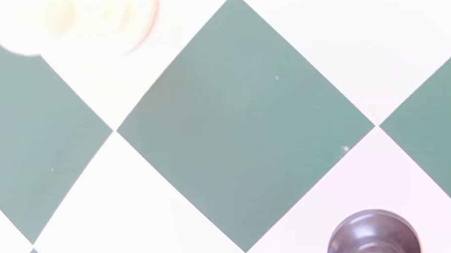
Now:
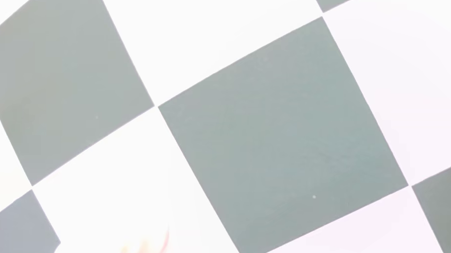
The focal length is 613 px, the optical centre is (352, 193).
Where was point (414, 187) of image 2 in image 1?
[119, 131]
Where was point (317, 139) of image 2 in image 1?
[37, 121]
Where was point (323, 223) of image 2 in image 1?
[68, 191]
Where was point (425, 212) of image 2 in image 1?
[137, 150]
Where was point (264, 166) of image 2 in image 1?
[14, 159]
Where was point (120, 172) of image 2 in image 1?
out of view
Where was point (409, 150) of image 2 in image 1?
[103, 100]
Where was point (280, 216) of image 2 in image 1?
[39, 197]
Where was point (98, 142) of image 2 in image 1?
out of view
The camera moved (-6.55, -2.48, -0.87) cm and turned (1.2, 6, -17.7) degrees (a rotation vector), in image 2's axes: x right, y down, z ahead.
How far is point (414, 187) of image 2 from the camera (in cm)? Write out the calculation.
Same point in image 1: (119, 131)
Lens distortion: too large to triangulate
Estimated depth ≈ 11.9 cm
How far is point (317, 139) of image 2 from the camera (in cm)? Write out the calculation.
Same point in image 1: (37, 121)
Lens distortion: too large to triangulate
Estimated depth ≈ 11.7 cm
